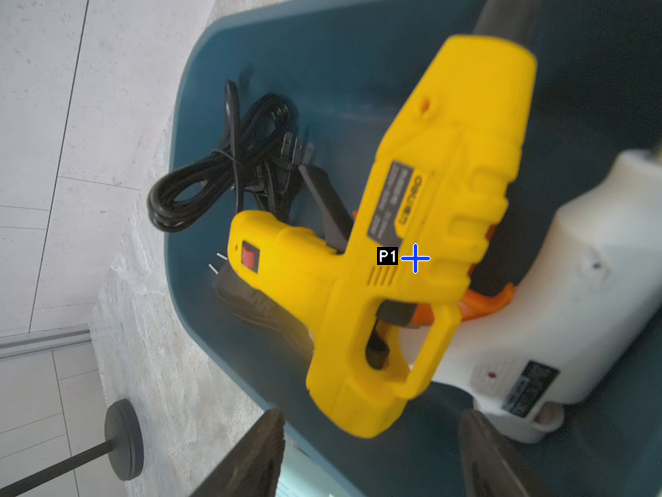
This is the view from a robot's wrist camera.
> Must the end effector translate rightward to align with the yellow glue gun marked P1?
Yes
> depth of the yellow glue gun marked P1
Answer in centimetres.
7.1
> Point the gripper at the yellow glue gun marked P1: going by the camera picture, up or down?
up
